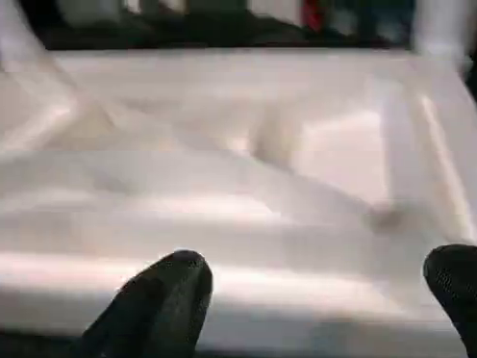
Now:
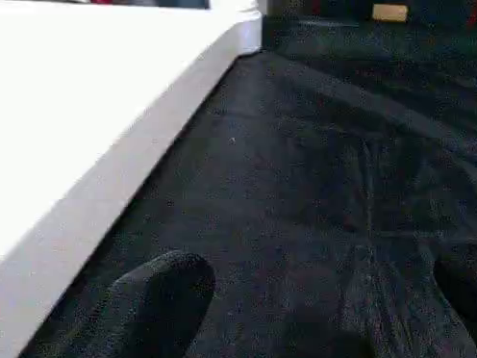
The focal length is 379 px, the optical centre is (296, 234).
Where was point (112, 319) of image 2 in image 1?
on the gripper
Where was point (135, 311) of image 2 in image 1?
on the gripper
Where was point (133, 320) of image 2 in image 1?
on the gripper
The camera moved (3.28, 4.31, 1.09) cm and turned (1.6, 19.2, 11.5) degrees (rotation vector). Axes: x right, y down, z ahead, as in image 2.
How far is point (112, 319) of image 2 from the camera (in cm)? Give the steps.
In image 1: it moves with the camera, so can't triangulate
Depth by eye ≈ 7.1 cm
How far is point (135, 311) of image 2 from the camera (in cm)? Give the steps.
In image 1: it moves with the camera, so can't triangulate
Depth by eye ≈ 7.3 cm
